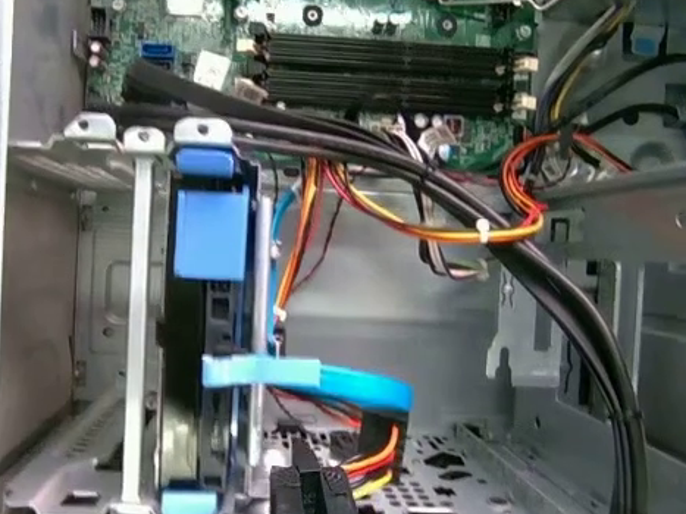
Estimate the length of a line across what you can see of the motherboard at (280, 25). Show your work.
Actual size ≈ 24.1 cm
Edges: (91, 17), (534, 37)
Size in pixels = √((534 − 91)² + (37 − 17)²) = 443 px
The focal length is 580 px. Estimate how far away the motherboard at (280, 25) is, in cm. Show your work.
Distance from the camera = focal length × actual size / size in pixels = 580 × 24.1 / 443 = 31.6 cm
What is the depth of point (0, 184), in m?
0.164
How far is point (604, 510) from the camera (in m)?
0.238
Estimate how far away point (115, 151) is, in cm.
19.2
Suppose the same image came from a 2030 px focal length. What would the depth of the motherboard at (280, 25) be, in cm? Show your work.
Distance from the camera = focal length × actual size / size in pixels = 2030 × 24.1 / 443 = 110.4 cm
